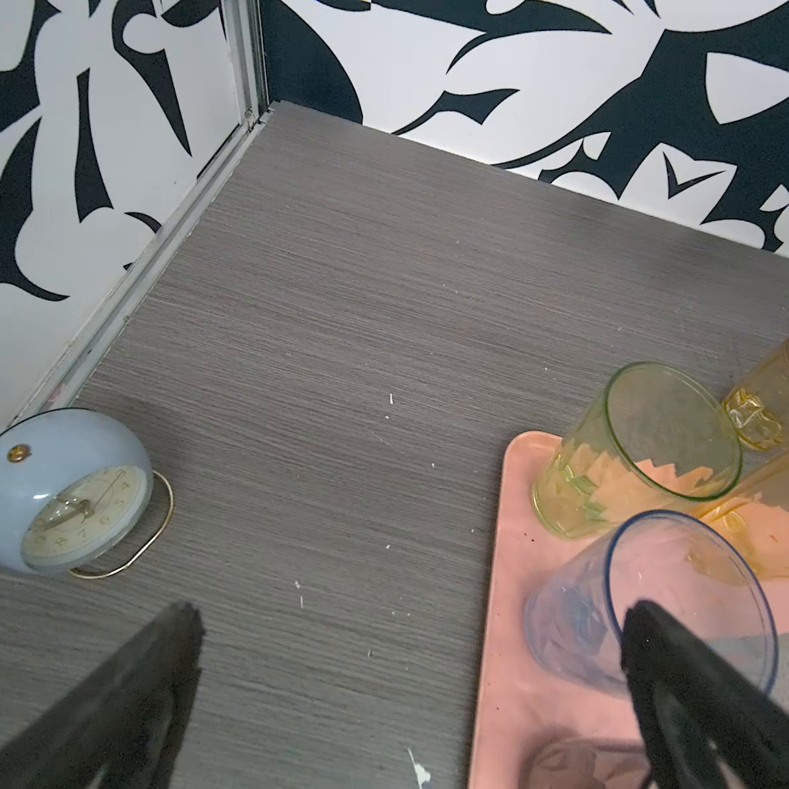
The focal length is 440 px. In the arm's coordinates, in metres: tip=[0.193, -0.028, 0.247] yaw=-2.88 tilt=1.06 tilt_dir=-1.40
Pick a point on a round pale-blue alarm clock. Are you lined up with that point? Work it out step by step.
Round pale-blue alarm clock: at (62, 505)
Where the gripper would land if it went straight down: (342, 677)
Gap right in the image ≈ -0.167 m
Gap up in the image ≈ 0.076 m
Image right, in the arm's axes = (cos(yaw), sin(yaw)) = (cos(-2.88), sin(-2.88)) = (-0.966, -0.259)
Image up, in the arm's axes = (-sin(yaw), cos(yaw)) = (0.259, -0.966)
Move = gap right × image right + gap up × image up = -0.167 × (-0.966, -0.259) + 0.076 × (0.259, -0.966) = (0.181, -0.030) m
New position = tip + move = (0.193, -0.028) + (0.181, -0.030) = (0.374, -0.058) m
Length of the move = √(0.181² + (-0.030)²) = 0.183 m
Lined up (within 0.02 m)? 0.183 ≥ 0.02, so no
